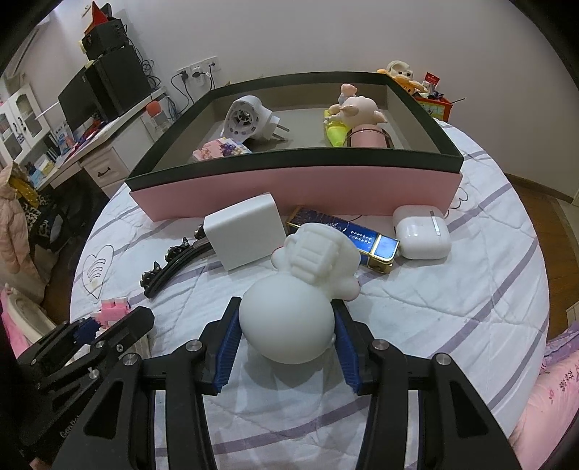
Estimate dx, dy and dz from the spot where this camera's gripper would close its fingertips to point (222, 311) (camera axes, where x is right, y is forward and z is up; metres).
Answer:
(-0.043, 0.012, -0.006)

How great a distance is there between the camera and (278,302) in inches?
3.64

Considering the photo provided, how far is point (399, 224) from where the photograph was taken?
140 mm

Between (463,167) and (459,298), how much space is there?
159 mm

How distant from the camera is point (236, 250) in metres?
0.151

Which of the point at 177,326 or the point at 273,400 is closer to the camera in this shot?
the point at 273,400

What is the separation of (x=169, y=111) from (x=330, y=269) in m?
1.400

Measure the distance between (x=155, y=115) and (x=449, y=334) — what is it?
3.985ft

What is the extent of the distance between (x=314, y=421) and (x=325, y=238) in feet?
0.321

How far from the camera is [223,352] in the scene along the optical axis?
76 mm

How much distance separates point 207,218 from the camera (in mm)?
144

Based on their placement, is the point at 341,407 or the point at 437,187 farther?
the point at 437,187

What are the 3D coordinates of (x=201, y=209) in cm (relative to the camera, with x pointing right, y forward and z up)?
(-7.3, 18.4, 3.3)

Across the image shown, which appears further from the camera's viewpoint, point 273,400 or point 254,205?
point 254,205

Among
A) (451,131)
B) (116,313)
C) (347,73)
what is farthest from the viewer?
(347,73)

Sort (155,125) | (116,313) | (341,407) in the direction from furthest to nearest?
(155,125)
(116,313)
(341,407)

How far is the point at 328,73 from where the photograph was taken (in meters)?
0.247

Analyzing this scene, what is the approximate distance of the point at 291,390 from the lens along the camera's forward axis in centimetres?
10.6

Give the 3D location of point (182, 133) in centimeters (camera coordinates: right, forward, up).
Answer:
(-13.2, 23.9, 14.7)

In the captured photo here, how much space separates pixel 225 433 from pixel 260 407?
1.16 inches

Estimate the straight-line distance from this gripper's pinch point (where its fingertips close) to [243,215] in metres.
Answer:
0.064

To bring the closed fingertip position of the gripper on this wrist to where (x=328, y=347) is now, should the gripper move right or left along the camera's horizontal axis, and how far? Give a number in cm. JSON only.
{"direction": "right", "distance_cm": 1.9}

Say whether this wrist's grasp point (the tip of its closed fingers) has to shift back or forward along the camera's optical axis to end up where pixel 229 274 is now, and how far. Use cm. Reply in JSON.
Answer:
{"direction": "forward", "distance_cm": 2.7}

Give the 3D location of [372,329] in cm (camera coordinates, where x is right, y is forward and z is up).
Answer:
(5.1, 11.8, -4.8)

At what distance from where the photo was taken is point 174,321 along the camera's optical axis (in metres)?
0.141

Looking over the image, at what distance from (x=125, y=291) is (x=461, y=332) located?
0.262m

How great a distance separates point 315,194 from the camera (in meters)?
0.155
